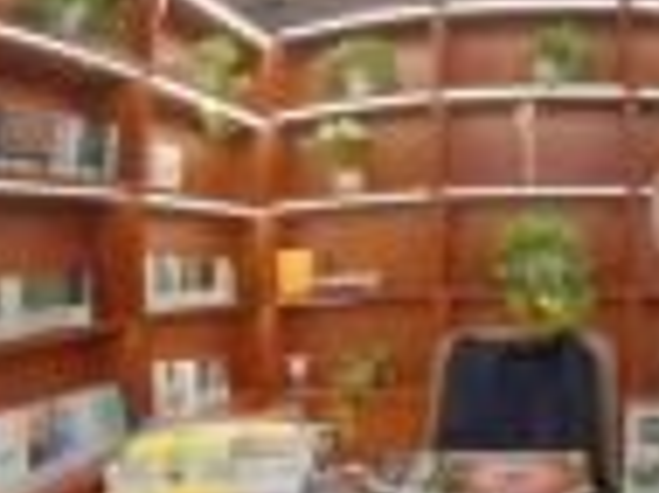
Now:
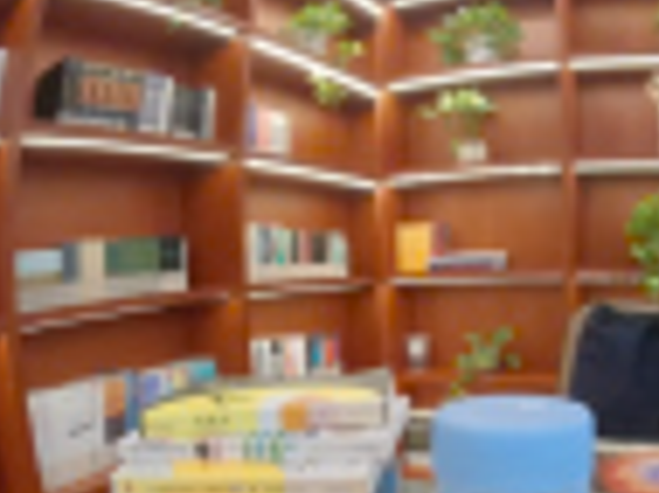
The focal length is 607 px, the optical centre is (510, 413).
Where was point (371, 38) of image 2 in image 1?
[257, 70]
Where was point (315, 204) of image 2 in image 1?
[203, 233]
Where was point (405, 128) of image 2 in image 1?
[287, 156]
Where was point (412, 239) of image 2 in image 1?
[293, 263]
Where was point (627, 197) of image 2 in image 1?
[494, 221]
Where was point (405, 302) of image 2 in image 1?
[287, 323]
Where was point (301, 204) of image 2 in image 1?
[191, 234]
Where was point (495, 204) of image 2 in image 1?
[371, 229]
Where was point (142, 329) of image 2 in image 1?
[55, 361]
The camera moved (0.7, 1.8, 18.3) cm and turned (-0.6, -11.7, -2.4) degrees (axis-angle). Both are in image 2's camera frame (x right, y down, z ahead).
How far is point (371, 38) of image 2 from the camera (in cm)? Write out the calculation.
In image 1: (257, 70)
Lens distortion: too large to triangulate
Estimated depth ≈ 228.7 cm
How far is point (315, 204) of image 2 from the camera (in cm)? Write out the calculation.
In image 1: (203, 233)
Lens distortion: too large to triangulate
Estimated depth ≈ 232.8 cm
